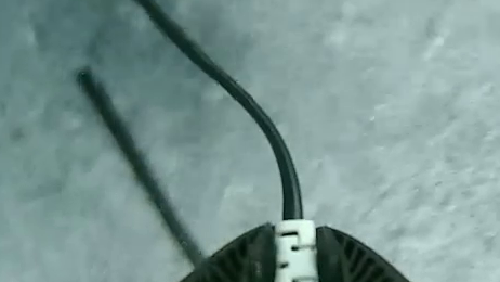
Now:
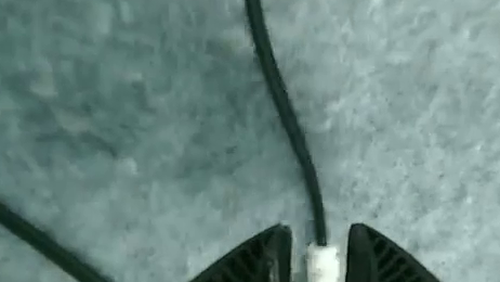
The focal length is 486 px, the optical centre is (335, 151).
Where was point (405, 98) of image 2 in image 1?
[430, 117]
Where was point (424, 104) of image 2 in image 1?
[442, 127]
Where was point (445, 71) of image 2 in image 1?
[463, 109]
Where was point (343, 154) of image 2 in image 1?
[374, 142]
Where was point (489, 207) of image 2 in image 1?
[463, 217]
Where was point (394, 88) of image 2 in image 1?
[425, 108]
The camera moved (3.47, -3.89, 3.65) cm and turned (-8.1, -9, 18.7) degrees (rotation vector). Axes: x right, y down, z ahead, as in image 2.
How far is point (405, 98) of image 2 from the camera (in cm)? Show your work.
Match in image 1: (430, 117)
Lens distortion: small
Corrected for the turn = (430, 117) rotated by (8.1, 9, -18.7) degrees = (486, 1)
Parallax in y = 1 - 98 = -97 px
Pixels from centre = 1 - 151 = -150 px
Depth = (focal length × move down - pixels from centre × move ahead) / parallax = (486 × (-3.89) - (-150) × 3.65) / (-97) = (-1890.54 - (-547.5)) / (-97) = -1343.04 / (-97) = 13.8 cm
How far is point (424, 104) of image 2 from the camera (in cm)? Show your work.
Match in image 1: (442, 127)
Lens distortion: small
Corrected for the turn = (442, 127) rotated by (8.1, 9, -18.7) degrees = (502, 7)
Parallax in y = 7 - 104 = -97 px
Pixels from centre = 7 - 151 = -144 px
Depth = (focal length × move down - pixels from centre × move ahead) / parallax = (486 × (-3.89) - (-144) × 3.65) / (-97) = (-1890.54 - (-525.6)) / (-97) = -1364.94 / (-97) = 14.1 cm
